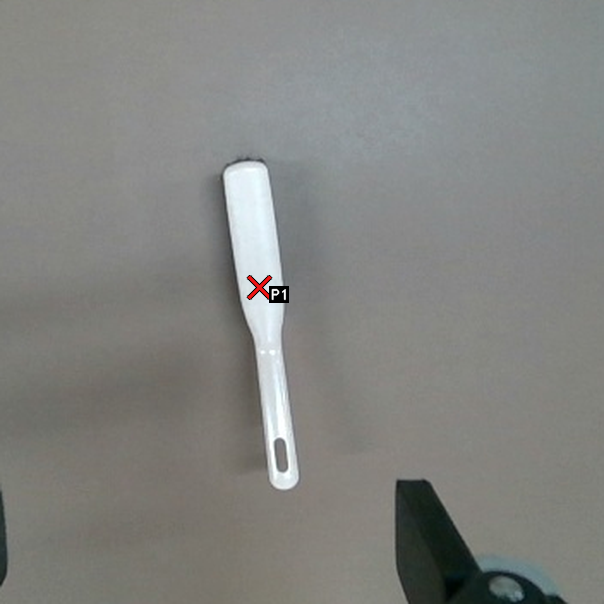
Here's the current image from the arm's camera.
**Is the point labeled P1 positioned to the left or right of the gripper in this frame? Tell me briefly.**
From what I can see, right.

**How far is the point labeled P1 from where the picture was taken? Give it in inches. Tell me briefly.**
22.3 in or so.

